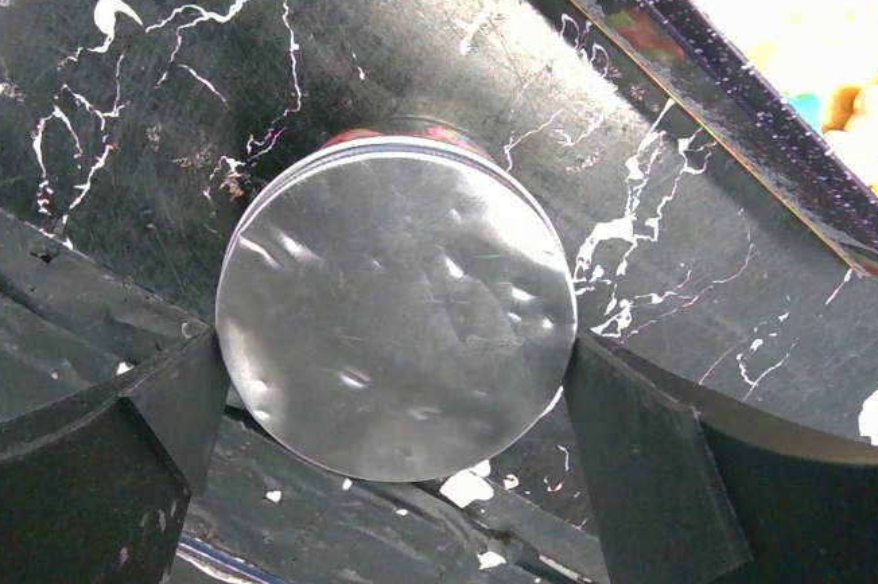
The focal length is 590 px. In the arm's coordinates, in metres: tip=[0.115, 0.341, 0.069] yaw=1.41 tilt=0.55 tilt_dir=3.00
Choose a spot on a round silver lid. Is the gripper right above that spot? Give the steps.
Round silver lid: at (396, 304)
Spot straight below the gripper: (396, 341)
Gap right in the picture ≈ 0.000 m
Gap up in the picture ≈ 0.016 m
Picture right, in the arm's axes = (cos(yaw), sin(yaw)) = (cos(1.41), sin(1.41)) = (0.160, 0.987)
Picture up, in the arm's axes = (-sin(yaw), cos(yaw)) = (-0.987, 0.160)
Move = gap right * picture right + gap up * picture up = 0.000 * (0.160, 0.987) + 0.016 * (-0.987, 0.160) = (-0.016, 0.003) m
Target = tip + move = (0.115, 0.341) + (-0.016, 0.003) = (0.099, 0.344) m
Distance to move = sqrt((-0.016)^2 + 0.003^2) = 0.016 m
Lined up (within 0.02 m)? 0.016 < 0.02, so yes
